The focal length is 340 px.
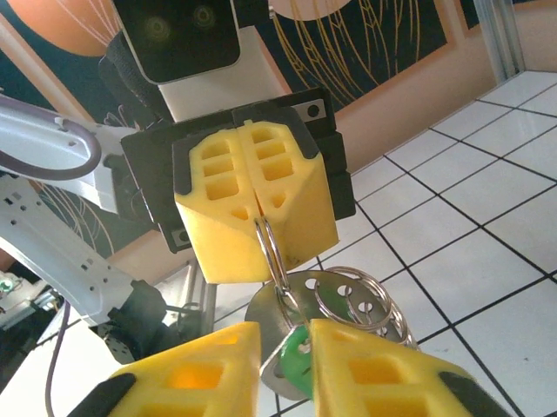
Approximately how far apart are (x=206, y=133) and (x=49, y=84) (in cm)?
64.8

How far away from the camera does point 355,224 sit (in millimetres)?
555

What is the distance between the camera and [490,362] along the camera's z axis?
0.954 feet

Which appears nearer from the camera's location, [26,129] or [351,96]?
[26,129]

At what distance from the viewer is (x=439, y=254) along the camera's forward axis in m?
0.413

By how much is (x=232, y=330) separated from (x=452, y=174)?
20.61 inches

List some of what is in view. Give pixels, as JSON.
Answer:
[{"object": "key", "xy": [296, 363]}, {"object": "keyring", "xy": [271, 248]}]

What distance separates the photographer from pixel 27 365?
85.2 centimetres

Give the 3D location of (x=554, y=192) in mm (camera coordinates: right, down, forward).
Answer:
(317, -23, 390)

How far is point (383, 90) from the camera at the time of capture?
2.248 ft

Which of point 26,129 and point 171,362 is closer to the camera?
point 171,362

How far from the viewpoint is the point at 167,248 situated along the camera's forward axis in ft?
2.563

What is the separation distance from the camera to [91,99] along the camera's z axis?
635 mm

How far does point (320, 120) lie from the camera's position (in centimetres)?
17.3

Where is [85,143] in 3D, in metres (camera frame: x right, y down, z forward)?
(-0.157, -0.056, 0.279)

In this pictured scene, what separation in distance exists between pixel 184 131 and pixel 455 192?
44.0 cm

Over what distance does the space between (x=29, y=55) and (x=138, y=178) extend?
633 mm

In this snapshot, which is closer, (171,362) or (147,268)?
(171,362)
